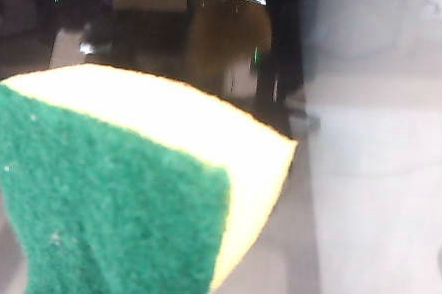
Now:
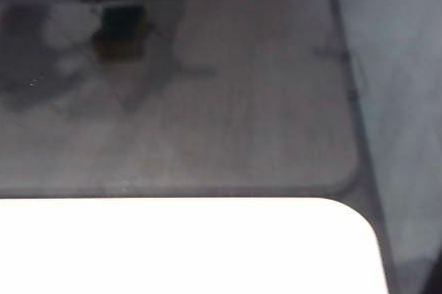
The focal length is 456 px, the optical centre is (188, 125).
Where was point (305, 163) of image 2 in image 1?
out of view
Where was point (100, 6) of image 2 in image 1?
hidden
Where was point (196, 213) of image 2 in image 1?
out of view
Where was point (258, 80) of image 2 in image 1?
out of view
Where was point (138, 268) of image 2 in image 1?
out of view
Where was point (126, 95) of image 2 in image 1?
out of view
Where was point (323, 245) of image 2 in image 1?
out of view
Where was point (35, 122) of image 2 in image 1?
out of view
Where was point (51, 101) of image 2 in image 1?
out of view
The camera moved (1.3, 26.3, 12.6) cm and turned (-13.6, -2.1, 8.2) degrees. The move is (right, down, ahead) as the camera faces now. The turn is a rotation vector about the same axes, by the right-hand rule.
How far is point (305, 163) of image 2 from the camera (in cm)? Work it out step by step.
Match in image 1: out of view, so can't triangulate
Estimated depth ~ 48.8 cm
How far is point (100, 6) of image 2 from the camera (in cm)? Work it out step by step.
Match in image 1: hidden, so can't triangulate
Estimated depth ~ 82.4 cm
